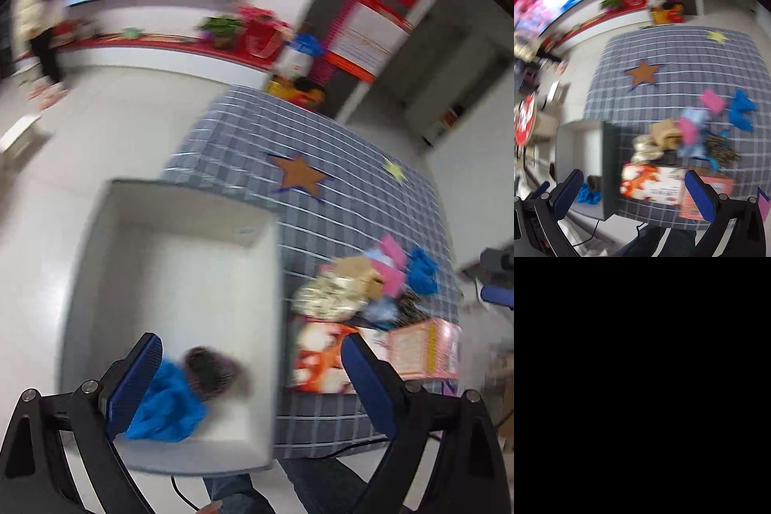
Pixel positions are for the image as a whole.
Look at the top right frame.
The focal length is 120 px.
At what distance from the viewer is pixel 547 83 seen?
5.672 feet

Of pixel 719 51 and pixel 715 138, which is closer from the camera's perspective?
pixel 715 138

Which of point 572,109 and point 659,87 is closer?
point 659,87

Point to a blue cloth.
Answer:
[741, 110]

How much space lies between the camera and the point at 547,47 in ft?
4.757

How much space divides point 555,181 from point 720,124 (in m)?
1.710

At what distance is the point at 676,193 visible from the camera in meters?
0.246

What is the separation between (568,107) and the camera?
1313 millimetres

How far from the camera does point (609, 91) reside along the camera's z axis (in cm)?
43.4

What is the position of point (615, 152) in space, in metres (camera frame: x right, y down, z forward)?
(-0.082, 0.073, 0.363)

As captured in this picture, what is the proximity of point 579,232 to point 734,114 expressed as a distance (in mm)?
1619

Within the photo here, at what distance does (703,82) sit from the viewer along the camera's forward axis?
0.335 meters

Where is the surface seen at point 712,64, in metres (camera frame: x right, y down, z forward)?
(0.249, -0.228, 0.334)

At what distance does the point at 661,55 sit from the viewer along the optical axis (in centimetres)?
39.8

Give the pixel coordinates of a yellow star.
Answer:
(718,36)

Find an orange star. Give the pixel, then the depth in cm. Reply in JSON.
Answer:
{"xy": [644, 74], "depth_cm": 40.5}

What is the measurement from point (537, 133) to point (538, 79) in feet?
6.980

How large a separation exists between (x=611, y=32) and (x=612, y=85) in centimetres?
158.0

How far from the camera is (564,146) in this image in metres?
0.377

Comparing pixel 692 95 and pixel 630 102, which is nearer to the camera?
pixel 692 95

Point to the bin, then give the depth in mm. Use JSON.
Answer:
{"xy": [610, 158], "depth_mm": 326}
